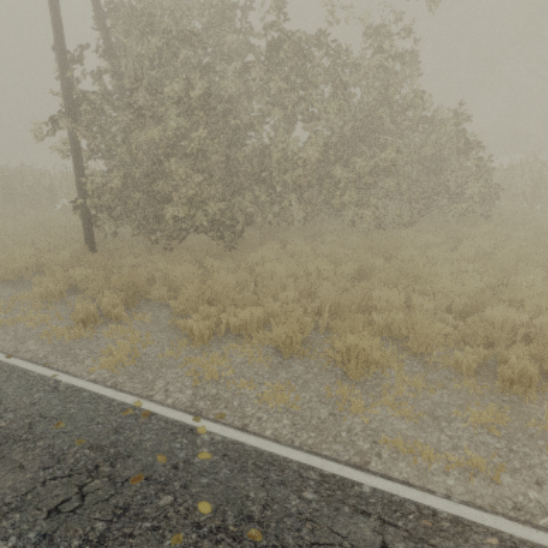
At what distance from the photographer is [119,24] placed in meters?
12.4

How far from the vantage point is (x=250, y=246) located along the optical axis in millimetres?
12524

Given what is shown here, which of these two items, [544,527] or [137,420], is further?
[137,420]

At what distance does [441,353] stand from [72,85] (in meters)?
10.8

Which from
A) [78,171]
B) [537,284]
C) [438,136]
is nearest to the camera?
[537,284]

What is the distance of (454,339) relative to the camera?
7944mm

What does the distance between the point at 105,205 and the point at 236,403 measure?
27.7 ft

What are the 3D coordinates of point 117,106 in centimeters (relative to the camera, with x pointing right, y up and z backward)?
(-430, 452, -1247)

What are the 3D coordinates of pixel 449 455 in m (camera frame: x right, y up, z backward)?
(1.89, -1.99, -4.94)

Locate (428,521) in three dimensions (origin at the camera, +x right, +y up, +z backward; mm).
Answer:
(1372, -2228, -3993)

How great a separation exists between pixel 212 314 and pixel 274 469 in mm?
3997

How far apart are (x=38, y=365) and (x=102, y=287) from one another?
3.05 m

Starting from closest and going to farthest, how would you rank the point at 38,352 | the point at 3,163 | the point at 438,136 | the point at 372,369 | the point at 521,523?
the point at 521,523 < the point at 372,369 < the point at 38,352 < the point at 438,136 < the point at 3,163

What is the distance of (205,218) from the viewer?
11.0 meters

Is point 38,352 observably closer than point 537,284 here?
Yes

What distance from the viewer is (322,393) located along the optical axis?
6199 mm

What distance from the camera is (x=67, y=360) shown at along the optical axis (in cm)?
708

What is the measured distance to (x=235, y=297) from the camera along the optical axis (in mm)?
8842

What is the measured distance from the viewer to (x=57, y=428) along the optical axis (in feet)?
16.9

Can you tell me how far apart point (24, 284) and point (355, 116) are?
31.9 feet

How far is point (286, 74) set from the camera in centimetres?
1140

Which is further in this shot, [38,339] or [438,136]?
[438,136]
